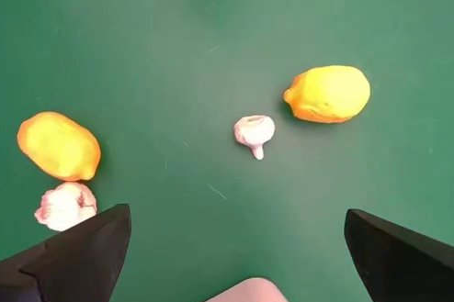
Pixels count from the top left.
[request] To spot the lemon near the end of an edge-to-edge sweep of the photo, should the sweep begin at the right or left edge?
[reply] left
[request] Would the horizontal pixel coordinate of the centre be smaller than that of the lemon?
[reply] yes
